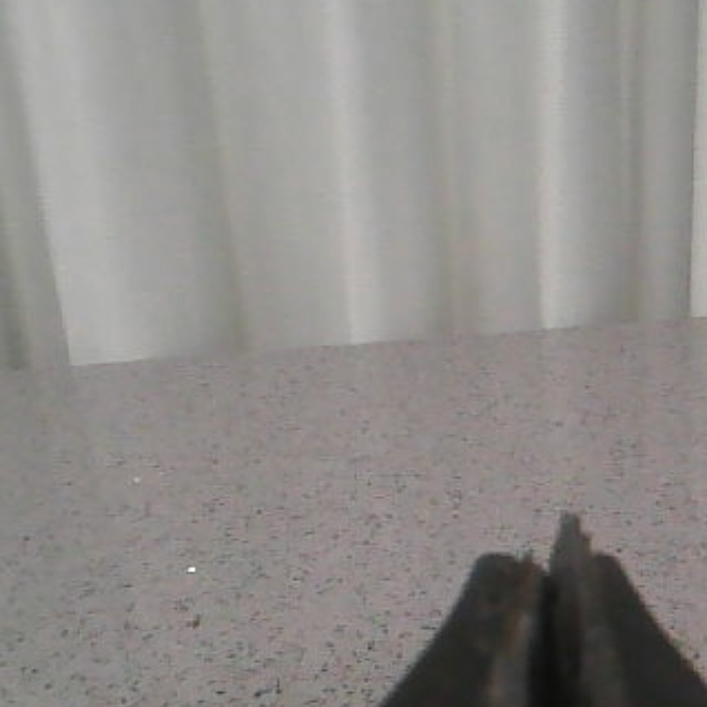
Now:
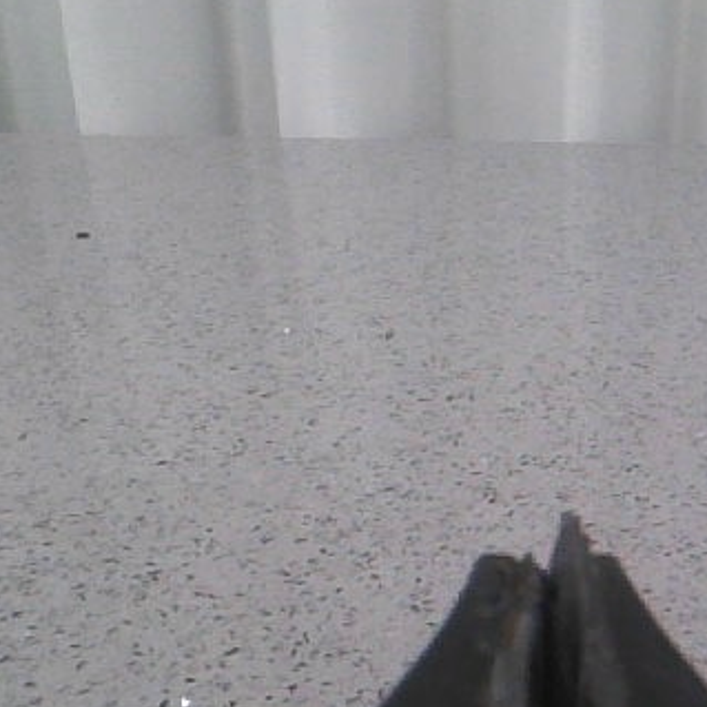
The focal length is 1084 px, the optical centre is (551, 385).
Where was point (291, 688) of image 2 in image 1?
out of view
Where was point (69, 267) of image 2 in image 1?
out of view
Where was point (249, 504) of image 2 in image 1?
out of view
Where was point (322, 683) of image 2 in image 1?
out of view
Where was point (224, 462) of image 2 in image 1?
out of view
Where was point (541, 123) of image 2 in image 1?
[330, 332]
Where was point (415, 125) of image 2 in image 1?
[208, 343]
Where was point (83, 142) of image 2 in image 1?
out of view
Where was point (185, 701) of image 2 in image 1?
out of view
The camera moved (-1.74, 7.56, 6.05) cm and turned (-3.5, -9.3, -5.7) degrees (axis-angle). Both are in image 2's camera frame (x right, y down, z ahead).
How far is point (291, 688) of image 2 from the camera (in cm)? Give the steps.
Same point in image 1: out of view, so can't triangulate
Depth: about 22.4 cm
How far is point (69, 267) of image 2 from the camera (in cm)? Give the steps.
Same point in image 1: out of view, so can't triangulate
Depth: about 46.3 cm
